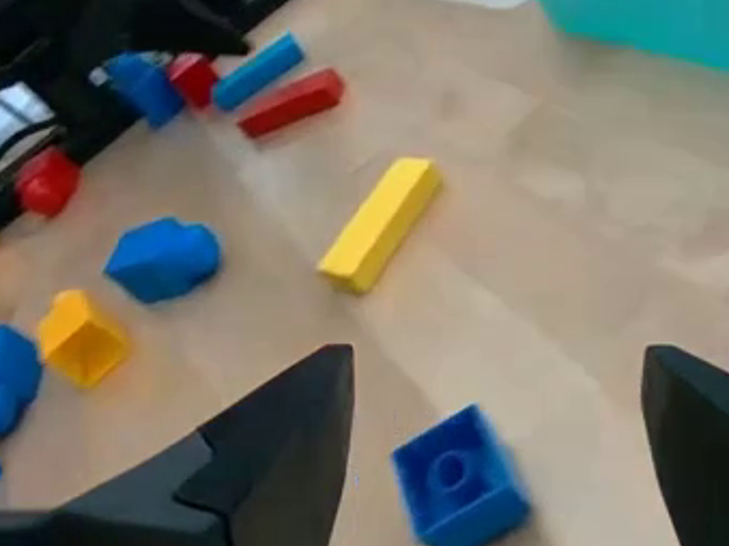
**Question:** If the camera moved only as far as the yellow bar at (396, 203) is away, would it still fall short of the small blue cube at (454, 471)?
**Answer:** no

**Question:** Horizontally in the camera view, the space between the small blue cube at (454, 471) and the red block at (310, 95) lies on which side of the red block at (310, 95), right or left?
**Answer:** right

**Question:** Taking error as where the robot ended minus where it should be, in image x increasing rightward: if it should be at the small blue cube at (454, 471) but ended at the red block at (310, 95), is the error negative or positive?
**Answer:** negative

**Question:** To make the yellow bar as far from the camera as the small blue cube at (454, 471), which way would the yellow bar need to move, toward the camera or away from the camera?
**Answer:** toward the camera

